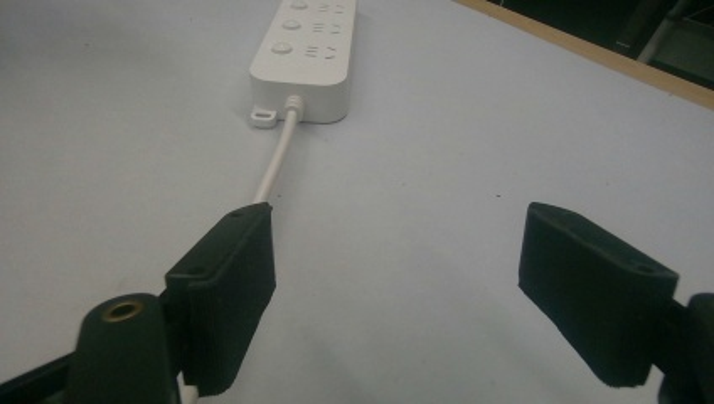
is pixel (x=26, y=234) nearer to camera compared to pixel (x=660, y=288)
No
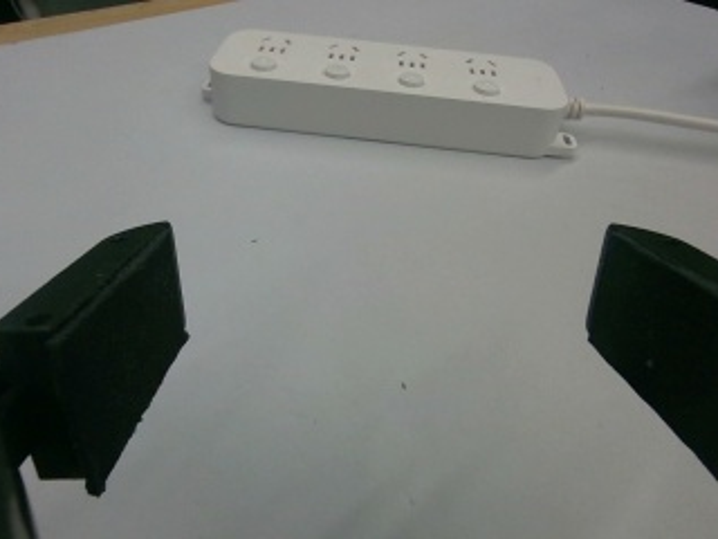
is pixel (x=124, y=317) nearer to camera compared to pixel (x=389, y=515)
Yes
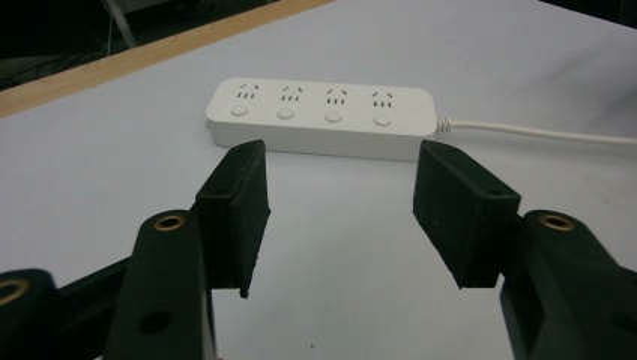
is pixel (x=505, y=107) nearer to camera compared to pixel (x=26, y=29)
Yes
